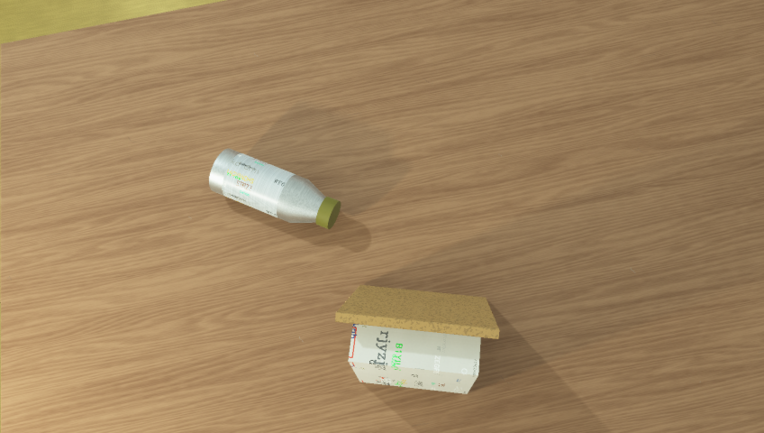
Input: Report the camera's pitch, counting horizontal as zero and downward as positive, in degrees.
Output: 69
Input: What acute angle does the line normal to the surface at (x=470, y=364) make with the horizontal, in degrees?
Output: 90
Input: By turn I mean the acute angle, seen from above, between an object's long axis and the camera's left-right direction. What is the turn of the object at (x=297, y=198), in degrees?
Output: 24
